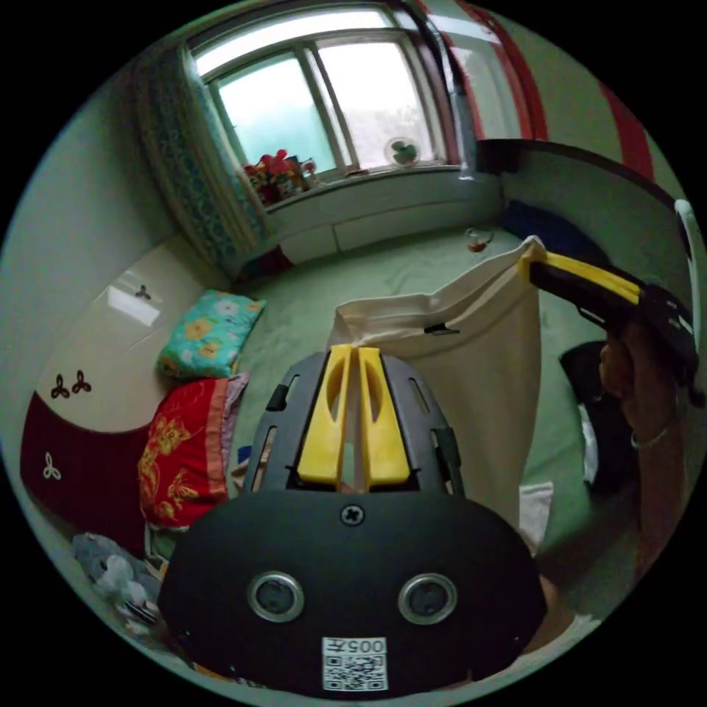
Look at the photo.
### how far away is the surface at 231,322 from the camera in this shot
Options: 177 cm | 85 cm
85 cm

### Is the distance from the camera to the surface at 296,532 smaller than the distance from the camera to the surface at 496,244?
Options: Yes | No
Yes

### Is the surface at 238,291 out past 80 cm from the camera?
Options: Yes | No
Yes

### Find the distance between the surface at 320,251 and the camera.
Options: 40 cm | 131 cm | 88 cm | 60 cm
131 cm

